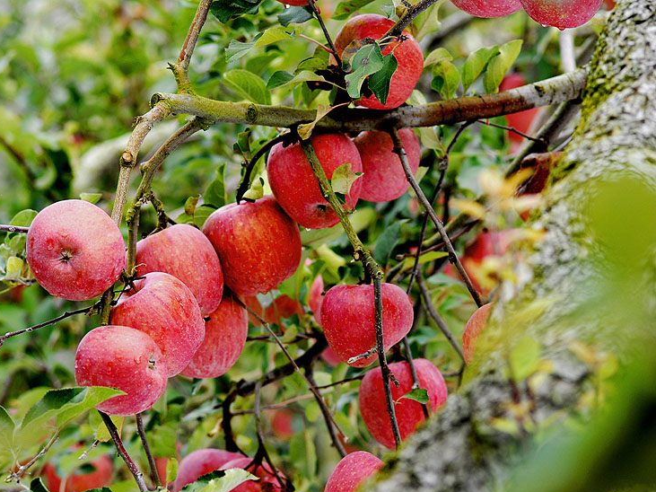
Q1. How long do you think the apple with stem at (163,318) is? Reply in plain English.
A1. It measures roughly 0.075 meters.

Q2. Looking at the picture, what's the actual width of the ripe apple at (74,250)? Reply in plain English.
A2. Looks like 0.078 meters.

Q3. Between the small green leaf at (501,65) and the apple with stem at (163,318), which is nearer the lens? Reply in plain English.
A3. It looks like the apple with stem is nearer.

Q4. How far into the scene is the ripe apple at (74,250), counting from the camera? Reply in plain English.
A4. Looks like 0.736 meters.

